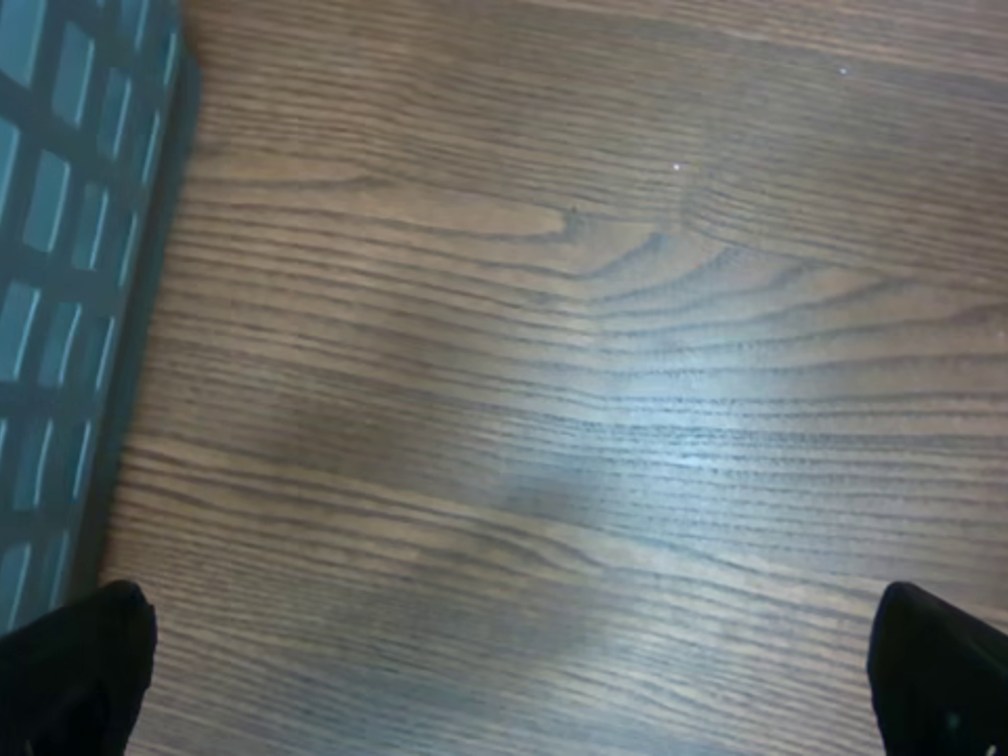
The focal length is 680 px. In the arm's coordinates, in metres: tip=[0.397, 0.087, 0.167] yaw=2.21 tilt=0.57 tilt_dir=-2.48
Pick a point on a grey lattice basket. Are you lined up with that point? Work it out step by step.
Grey lattice basket: at (11, 103)
Going straight down, the gripper lands at: (507, 518)
Error right in the image ≈ -0.119 m
Error up in the image ≈ 0.107 m
Image right, in the arm's axes = (cos(yaw), sin(yaw)) = (cos(2.21), sin(2.21)) = (-0.597, 0.803)
Image up, in the arm's axes = (-sin(yaw), cos(yaw)) = (-0.803, -0.597)
Move = error right × image right + error up × image up = -0.119 × (-0.597, 0.803) + 0.107 × (-0.803, -0.597) = (-0.015, -0.159) m
Target = tip + move = (0.397, 0.087) + (-0.015, -0.159) = (0.382, -0.072) m
Distance to move = √((-0.015)² + (-0.159)²) = 0.160 m
Lined up (within 0.02 m)? 0.160 ≥ 0.02, so no
